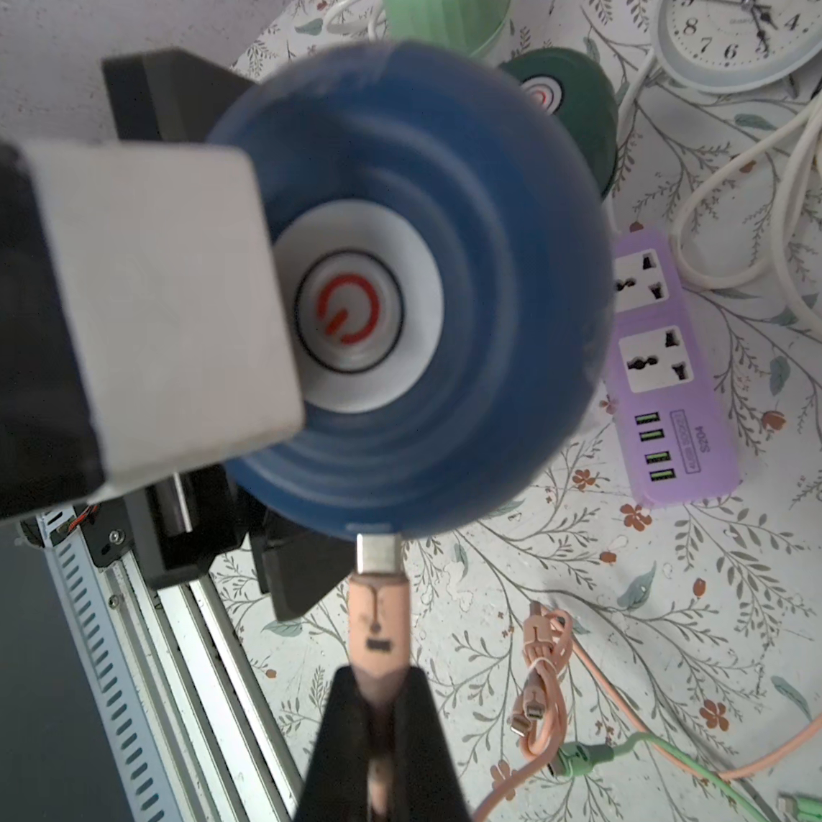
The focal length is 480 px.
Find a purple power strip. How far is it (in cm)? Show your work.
Position in the image: (671, 418)
Edges: (627, 235), (690, 500)
Apparent span = sqrt((690 - 627)**2 + (500 - 235)**2) = 272 px
Physical span ~ 15.7 cm
Depth = focal length * physical span / apparent span = 480 * 15.7 / 272 = 27.7 cm
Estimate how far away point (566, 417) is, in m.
0.072
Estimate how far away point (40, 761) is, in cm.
40.2
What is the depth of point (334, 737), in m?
0.074
